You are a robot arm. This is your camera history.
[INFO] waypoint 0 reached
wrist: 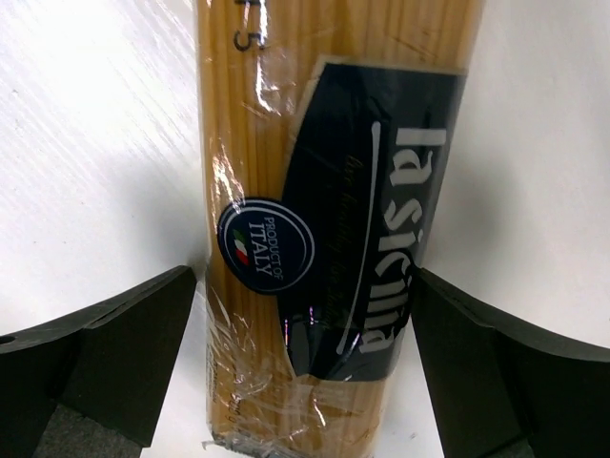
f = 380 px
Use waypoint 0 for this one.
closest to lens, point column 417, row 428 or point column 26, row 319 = point column 26, row 319
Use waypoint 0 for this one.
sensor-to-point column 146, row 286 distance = 0.12 m
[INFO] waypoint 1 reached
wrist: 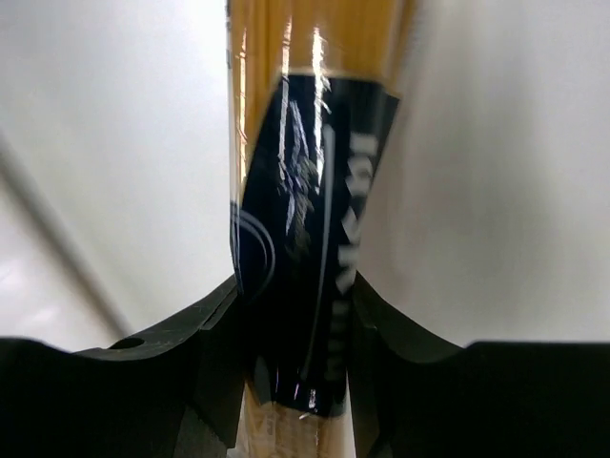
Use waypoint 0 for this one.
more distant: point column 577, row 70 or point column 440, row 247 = point column 440, row 247
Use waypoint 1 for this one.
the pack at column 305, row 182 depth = 0.09 m
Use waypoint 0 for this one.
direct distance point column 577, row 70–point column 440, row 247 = 0.07 m
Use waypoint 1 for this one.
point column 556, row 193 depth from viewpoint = 0.15 m
